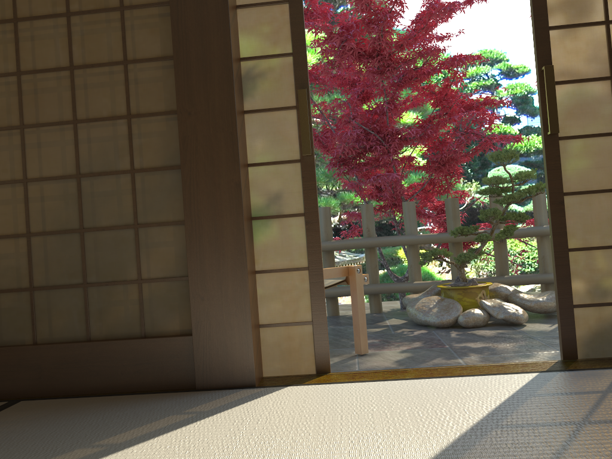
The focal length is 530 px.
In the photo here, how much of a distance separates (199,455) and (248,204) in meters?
1.16

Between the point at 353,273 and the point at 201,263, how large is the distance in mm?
1185

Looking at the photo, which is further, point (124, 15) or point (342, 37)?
point (342, 37)

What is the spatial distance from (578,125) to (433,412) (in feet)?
4.83

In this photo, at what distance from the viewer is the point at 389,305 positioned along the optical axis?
244 inches

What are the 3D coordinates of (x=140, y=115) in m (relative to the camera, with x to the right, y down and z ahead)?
(-0.75, -0.52, 2.40)

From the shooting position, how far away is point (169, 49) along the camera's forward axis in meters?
2.40

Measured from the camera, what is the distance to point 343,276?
3202mm

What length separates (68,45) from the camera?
2436mm

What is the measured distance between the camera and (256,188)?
97.3 inches

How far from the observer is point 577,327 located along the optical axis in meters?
2.35

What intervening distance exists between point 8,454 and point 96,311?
0.82 meters

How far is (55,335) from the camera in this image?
7.93 ft

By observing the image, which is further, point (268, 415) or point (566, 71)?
point (566, 71)

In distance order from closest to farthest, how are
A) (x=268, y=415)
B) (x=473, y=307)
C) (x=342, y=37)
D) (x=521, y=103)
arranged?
(x=268, y=415), (x=473, y=307), (x=342, y=37), (x=521, y=103)

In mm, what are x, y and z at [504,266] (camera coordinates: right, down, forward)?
(1828, 344, 4876)

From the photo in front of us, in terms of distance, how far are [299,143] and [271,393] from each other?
43.8 inches

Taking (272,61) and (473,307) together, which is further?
(473,307)

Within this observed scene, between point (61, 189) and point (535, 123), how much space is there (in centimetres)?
765

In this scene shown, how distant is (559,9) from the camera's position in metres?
2.38

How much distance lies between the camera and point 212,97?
229cm

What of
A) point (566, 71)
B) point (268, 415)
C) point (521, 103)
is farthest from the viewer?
point (521, 103)

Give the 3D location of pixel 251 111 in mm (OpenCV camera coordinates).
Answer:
(-252, -551, 2474)
